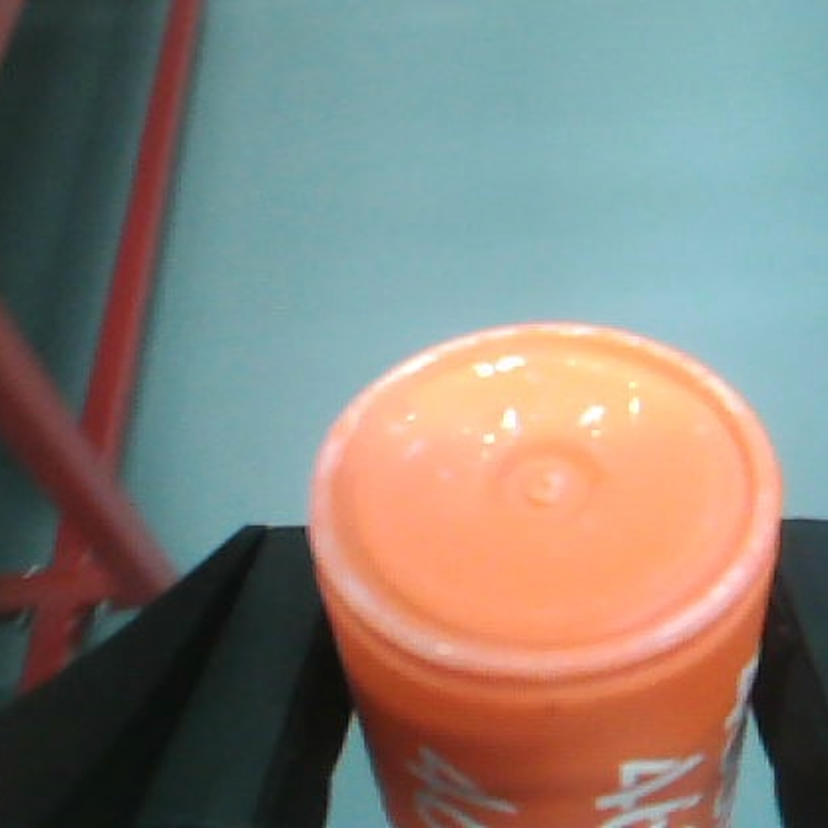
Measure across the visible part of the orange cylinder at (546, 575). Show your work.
Actual span ≈ 5.2 cm
Opposite edges: (315, 575), (773, 575)
Span in the image = 773 − 315 = 458 px
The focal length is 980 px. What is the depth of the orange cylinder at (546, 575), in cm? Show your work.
Distance from the camera = focal length × actual span / span in the image = 980 × 5.2 / 458 = 11.1 cm
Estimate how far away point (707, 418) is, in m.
0.127
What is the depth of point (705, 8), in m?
1.989
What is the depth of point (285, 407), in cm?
138.5
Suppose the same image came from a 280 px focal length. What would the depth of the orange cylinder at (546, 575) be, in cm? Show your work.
Distance from the camera = focal length × actual span / span in the image = 280 × 5.2 / 458 = 3.2 cm
